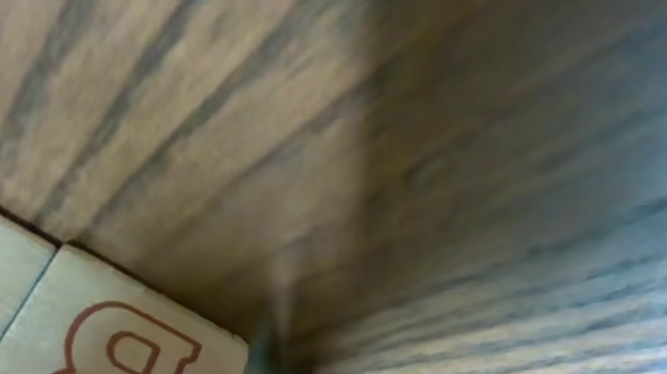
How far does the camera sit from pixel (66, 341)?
Close to 70 mm.

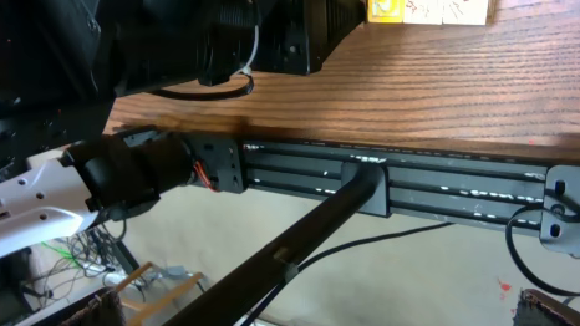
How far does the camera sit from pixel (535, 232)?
Close to 298 mm.

